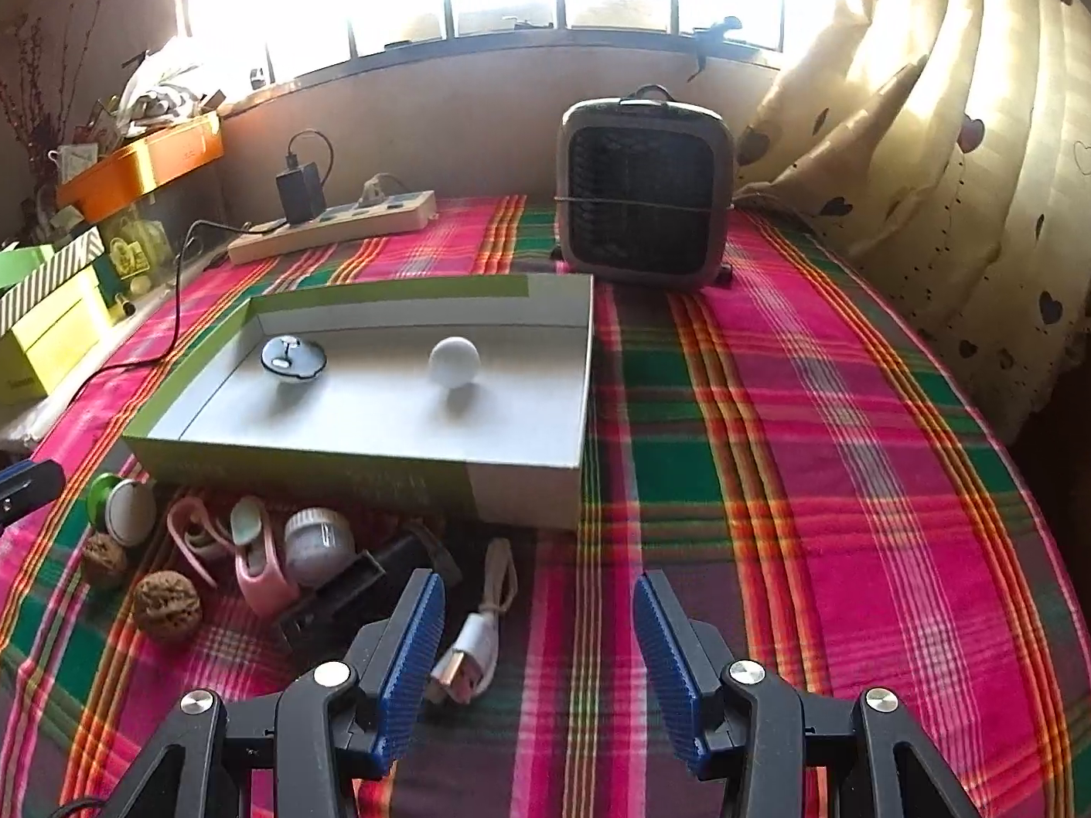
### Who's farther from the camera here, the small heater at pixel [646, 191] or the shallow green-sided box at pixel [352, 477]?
the small heater

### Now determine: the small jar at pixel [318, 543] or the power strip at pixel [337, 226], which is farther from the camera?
the power strip

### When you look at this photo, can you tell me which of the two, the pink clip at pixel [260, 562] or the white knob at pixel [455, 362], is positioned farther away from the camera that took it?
the white knob

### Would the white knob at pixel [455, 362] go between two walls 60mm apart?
yes

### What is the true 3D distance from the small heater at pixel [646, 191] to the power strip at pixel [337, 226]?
roughly 338mm

